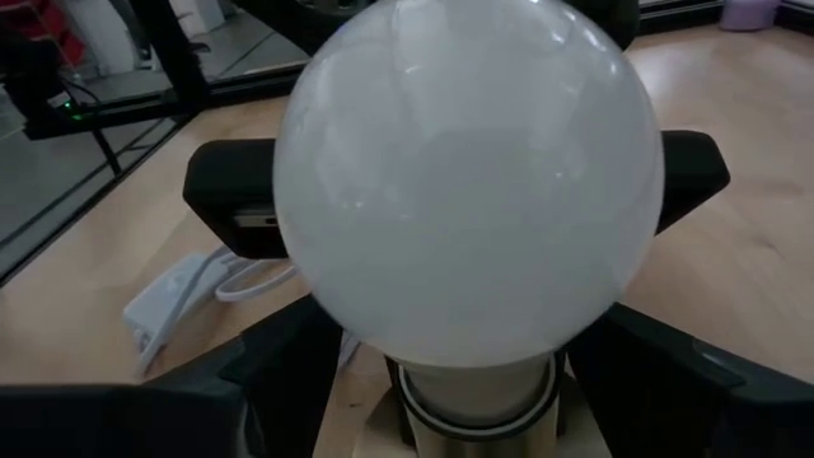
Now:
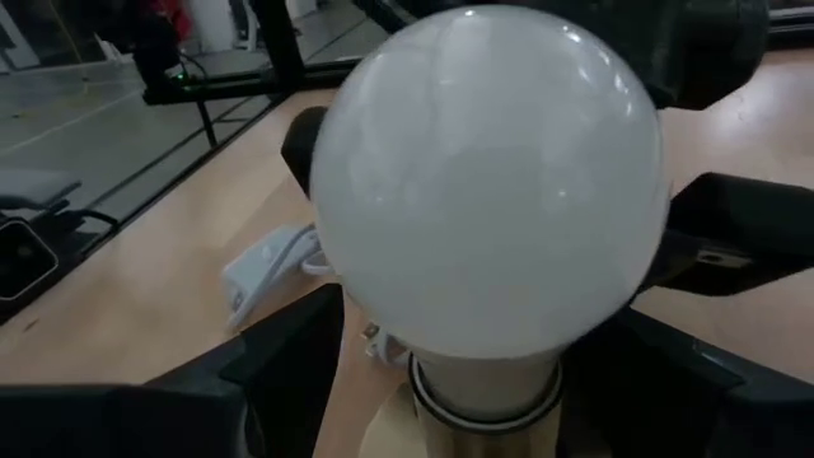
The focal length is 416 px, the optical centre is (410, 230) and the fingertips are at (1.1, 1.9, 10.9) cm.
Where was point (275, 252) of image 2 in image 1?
[181, 283]
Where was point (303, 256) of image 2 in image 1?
[215, 283]
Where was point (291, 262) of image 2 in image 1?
[202, 292]
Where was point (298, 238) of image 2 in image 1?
[206, 265]
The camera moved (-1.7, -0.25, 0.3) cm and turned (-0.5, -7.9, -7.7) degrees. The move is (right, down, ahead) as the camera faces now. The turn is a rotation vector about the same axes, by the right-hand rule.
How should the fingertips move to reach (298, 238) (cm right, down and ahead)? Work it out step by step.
Match in image 1: (206, 265)
Lens distortion: small, but the shift is too small to rely on once the turn is undone
Estimated depth ≈ 26.8 cm
Right of the camera = (x - centre x) × depth / focal length = (298 - 410) × 26.8 / 416 = -7.2 cm
Down from the camera = (y - centre y) × depth / focal length = (238 - 230) × 26.8 / 416 = 0.5 cm
Offset = (right, down, depth) - fingertips = (-7.2, 0.5, 26.8) - (1.1, 1.9, 10.9) = (-8.3, -1.4, 15.9) cm
Between the fingers? no
